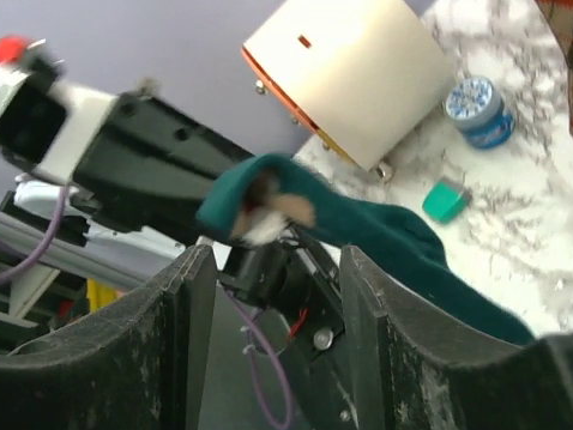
**The spot at pixel (525, 209) is how far from the spot at pixel (237, 397) in m?**
0.466 m

**What's the length of the vector from the spot at pixel (251, 374) to the spot at pixel (294, 138) in m?**
0.431 m

**Quick sanity check: the spot at pixel (251, 374) more than 1 m out from the camera? True or false?**
false

**At what distance from the camera does the spot at pixel (294, 138) appear in m?**
0.889 m

**Depth of the spot at pixel (112, 419) from the viewer in m?**
0.068 m

